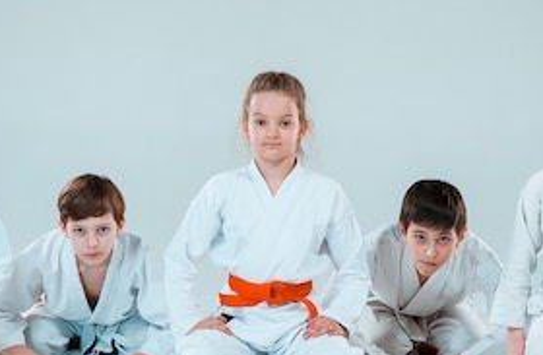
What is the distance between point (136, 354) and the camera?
5.10 metres

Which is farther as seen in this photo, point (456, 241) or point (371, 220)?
point (371, 220)

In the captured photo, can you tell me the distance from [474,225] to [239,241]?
286 cm

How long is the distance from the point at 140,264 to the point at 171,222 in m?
2.28

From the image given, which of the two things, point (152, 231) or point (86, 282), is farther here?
point (152, 231)

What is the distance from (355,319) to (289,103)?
0.73 meters

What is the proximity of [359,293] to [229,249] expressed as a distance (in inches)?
17.4

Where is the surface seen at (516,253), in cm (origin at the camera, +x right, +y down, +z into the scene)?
(78, 24, 480)

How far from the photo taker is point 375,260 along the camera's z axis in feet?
18.1

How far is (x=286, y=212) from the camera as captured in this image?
15.7 ft

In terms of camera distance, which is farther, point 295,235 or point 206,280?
point 206,280

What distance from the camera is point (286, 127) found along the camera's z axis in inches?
188

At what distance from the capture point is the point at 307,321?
4.86 metres

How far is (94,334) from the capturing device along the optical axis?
526 cm

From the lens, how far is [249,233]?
4814mm

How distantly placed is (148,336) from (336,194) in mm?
845

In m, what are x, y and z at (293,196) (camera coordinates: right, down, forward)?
(0.07, 0.06, 4.82)

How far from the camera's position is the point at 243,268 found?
15.9 feet

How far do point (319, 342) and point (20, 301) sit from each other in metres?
1.13

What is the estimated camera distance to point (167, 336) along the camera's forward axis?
16.7 ft

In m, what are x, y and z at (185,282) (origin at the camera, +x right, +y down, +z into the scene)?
(-0.28, 0.34, 4.90)
